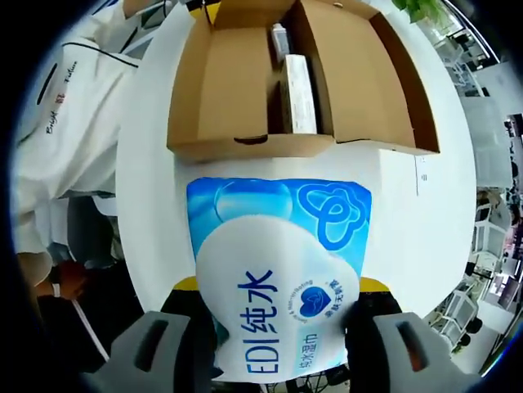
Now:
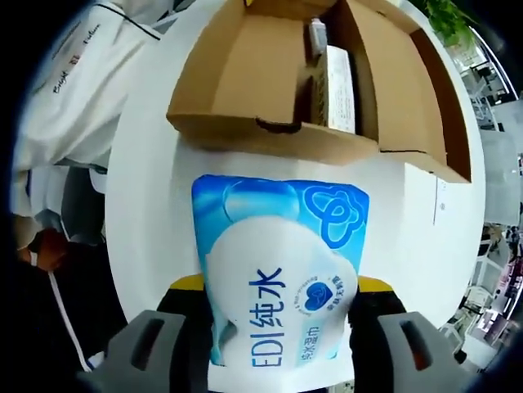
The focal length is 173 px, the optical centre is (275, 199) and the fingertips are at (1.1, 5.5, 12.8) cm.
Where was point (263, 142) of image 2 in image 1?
[243, 151]
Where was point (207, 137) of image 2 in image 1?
[199, 154]
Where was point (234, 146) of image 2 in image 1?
[221, 157]
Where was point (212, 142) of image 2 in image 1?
[204, 157]
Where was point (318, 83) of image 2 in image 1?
[284, 89]
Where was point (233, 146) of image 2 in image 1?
[220, 157]
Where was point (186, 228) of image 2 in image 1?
[185, 231]
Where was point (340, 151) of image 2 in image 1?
[306, 147]
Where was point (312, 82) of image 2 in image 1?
[280, 87]
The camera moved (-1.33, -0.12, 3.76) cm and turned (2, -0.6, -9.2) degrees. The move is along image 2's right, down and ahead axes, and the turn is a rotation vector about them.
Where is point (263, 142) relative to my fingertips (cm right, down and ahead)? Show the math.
In image 1: (243, 151)
Lens distortion: small
With the camera's turn undone = (243, 151) rotated by (-2, 0.6, 9.2) degrees = (253, 153)
Parallax in y = 153 - 142 = 11 px
Pixels from centre = 153 - 199 = -46 px
Depth = (focal length · move down - pixels from centre · move ahead) / parallax = (173 · (-0.12) - (-46) · 3.76) / 11 = (-20.76 - (-172.96)) / 11 = 152.2 / 11 = 13.8 cm
Right of the camera ≈ -1.0 cm
Down from the camera ≈ -4.7 cm
From the fingertips = (right, down, depth) - fingertips = (-1.0, -4.7, 13.8) - (1.1, 5.5, 12.8) = (-2.1, -10.2, 1.0) cm
Between the fingers? no
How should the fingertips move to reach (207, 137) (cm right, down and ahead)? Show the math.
In image 1: (199, 154)
Lens distortion: small
With the camera's turn undone = (199, 154) rotated by (-2, 0.6, 9.2) degrees = (209, 149)
Parallax in y = 149 - 137 = 12 px
Pixels from centre = 149 - 199 = -50 px
Depth = (focal length · move down - pixels from centre · move ahead) / parallax = (173 · (-0.12) - (-50) · 3.76) / 12 = (-20.76 - (-188)) / 12 = 167.24 / 12 = 13.9 cm
Right of the camera ≈ -6.0 cm
Down from the camera ≈ -5.6 cm
From the fingertips = (right, down, depth) - fingertips = (-6.0, -5.6, 13.9) - (1.1, 5.5, 12.8) = (-7.1, -11.1, 1.1) cm
Between the fingers? no
